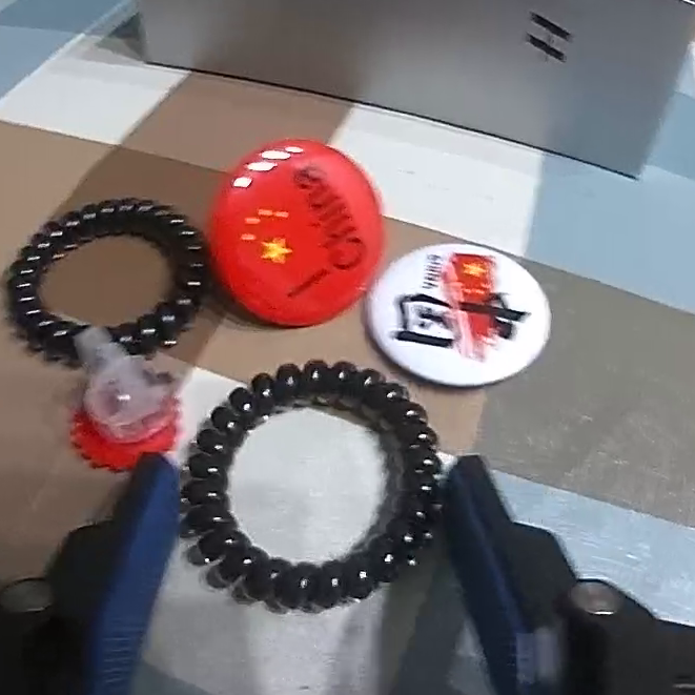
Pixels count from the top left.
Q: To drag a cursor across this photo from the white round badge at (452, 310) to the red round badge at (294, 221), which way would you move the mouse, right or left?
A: Left.
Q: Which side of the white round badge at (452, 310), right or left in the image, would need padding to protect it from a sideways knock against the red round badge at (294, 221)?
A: Left.
